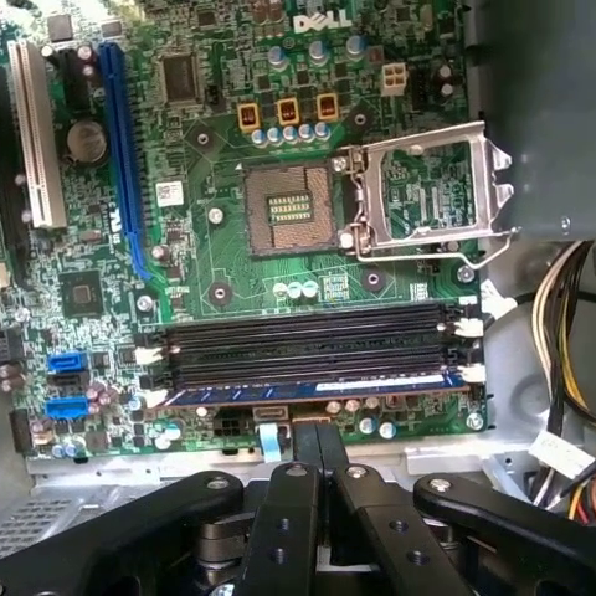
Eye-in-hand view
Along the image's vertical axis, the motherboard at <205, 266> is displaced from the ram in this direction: up.
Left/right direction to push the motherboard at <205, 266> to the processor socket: right.
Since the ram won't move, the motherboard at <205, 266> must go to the right in the image to meet it.
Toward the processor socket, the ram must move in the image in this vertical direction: up.
